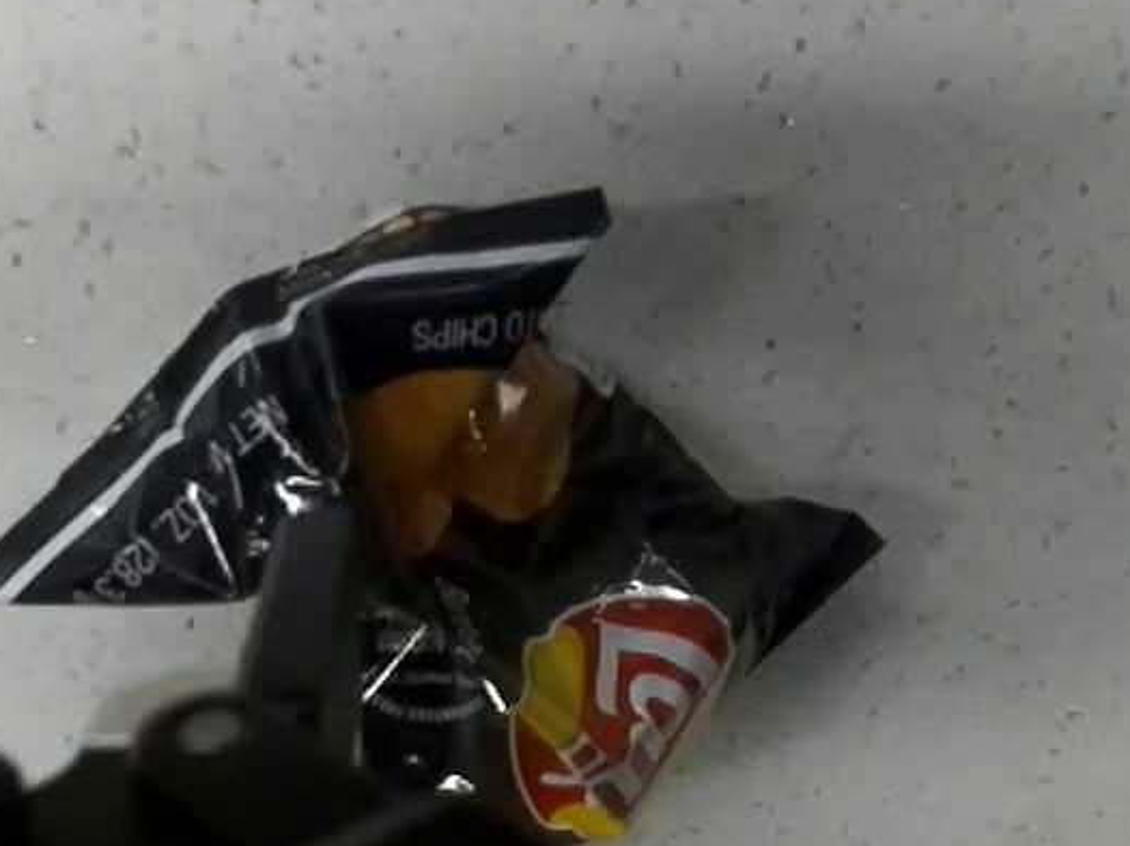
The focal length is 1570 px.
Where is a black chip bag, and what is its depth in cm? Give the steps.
Location: (588, 584)
Edge pixels: (208, 316), (675, 749)
Size in pixels = sqrt((675 - 208)^2 + (749 - 316)^2) = 637 px
Real size: about 11.2 cm
Distance from the camera = focal length * real size / size in pixels = 1570 * 11.2 / 637 = 27.6 cm
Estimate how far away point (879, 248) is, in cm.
32.0
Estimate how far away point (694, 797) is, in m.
0.362
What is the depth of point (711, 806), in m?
0.364
